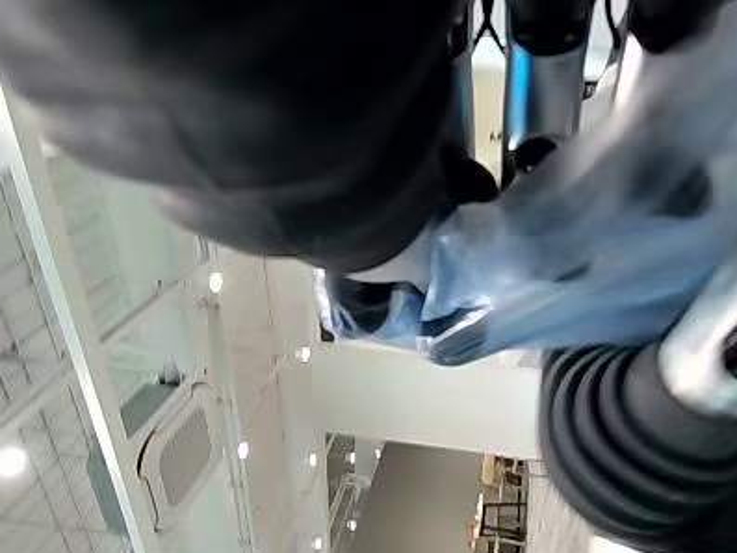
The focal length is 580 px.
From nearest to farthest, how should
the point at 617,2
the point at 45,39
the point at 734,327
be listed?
the point at 45,39 < the point at 617,2 < the point at 734,327

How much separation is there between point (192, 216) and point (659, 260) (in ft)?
0.307

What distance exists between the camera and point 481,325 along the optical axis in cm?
13.2

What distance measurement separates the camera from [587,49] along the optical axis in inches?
4.15

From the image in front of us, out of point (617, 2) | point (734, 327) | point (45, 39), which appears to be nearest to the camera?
point (45, 39)

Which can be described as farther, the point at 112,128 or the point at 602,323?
the point at 602,323

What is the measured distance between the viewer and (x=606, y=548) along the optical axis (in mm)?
180

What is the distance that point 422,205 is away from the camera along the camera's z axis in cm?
8.5

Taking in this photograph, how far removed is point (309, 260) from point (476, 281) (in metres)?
0.029

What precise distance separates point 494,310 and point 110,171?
8.1 cm

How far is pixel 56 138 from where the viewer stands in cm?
7.7

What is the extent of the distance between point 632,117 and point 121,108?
0.087m

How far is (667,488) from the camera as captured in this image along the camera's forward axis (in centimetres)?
15.6

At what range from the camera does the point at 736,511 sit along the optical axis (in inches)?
6.51

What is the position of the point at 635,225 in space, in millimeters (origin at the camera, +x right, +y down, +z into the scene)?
(54, -10, 115)

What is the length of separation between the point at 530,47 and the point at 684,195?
0.043m

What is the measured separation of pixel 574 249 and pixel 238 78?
8.1 cm

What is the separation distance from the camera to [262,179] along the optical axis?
69 mm

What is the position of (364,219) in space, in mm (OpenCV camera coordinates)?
(0, -7, 70)

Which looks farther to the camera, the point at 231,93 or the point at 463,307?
the point at 463,307

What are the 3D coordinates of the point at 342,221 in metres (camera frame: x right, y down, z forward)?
(-0.003, -0.006, 0.070)

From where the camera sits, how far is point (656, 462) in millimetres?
154
